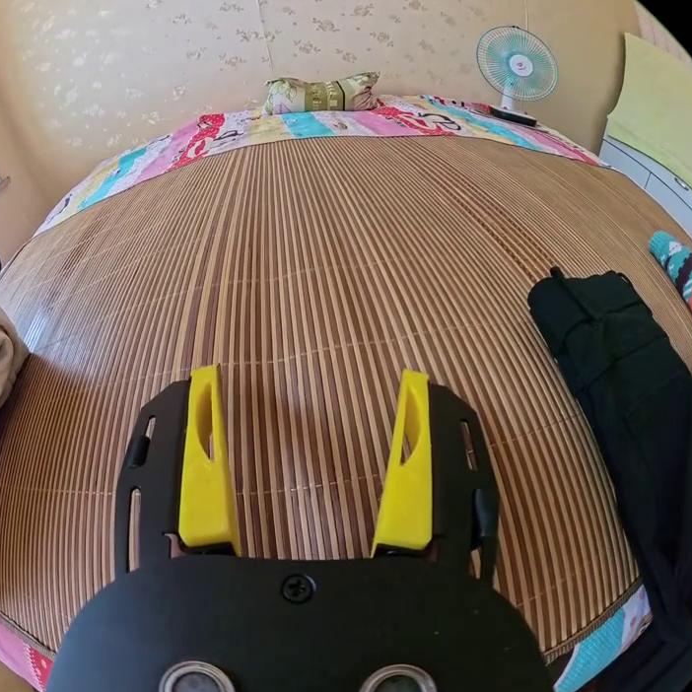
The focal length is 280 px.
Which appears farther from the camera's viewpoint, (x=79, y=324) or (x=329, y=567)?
(x=79, y=324)

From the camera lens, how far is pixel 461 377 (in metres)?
0.187

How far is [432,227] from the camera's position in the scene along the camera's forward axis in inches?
12.07

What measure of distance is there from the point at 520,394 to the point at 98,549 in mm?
313

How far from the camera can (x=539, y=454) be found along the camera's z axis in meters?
0.153

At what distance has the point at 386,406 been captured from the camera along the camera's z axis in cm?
17.3

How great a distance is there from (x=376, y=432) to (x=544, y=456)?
11.8cm

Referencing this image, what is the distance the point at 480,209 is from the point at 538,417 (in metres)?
0.304

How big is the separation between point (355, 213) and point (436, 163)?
0.297 metres

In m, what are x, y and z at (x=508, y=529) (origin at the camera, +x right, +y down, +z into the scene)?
(0.098, 0.102, 0.125)

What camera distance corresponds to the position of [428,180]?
1.325 feet

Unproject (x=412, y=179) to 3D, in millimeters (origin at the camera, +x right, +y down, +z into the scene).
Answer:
(112, -266, 404)

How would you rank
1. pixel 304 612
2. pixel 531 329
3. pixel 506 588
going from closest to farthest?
pixel 304 612 → pixel 506 588 → pixel 531 329

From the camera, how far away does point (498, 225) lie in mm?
326

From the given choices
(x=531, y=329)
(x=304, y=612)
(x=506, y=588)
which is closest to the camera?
(x=304, y=612)

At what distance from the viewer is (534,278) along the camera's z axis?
26.2 centimetres

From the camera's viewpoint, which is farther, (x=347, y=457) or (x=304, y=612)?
(x=347, y=457)

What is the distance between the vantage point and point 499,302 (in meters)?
0.233

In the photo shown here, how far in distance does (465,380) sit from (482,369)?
18mm

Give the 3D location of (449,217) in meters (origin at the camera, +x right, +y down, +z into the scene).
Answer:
(0.132, -0.162, 0.325)

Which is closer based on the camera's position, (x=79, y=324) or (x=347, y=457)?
(x=347, y=457)

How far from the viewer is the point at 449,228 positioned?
307 millimetres

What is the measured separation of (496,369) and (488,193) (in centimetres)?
35.6
